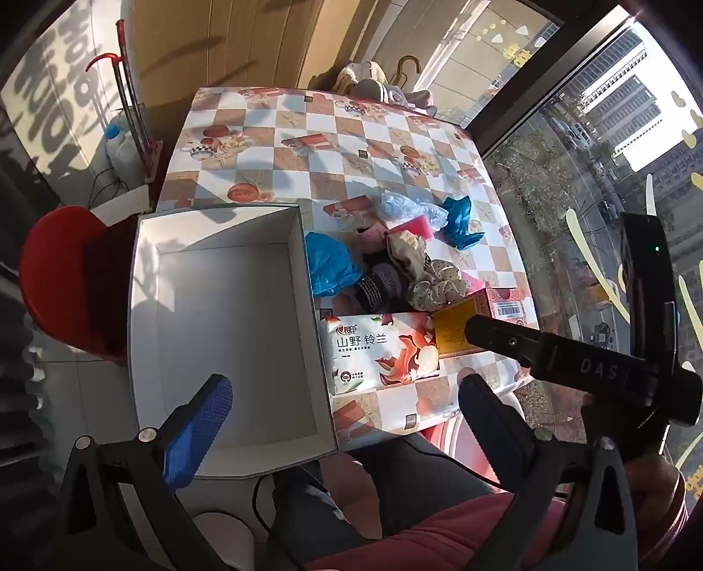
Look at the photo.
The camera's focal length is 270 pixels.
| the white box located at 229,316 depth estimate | 0.337 meters |
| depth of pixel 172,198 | 0.353 meters |
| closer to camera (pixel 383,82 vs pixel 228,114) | pixel 228,114 |
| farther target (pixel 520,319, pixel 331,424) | pixel 520,319 |
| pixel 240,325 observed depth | 0.339 meters |
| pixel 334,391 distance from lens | 0.301 meters |
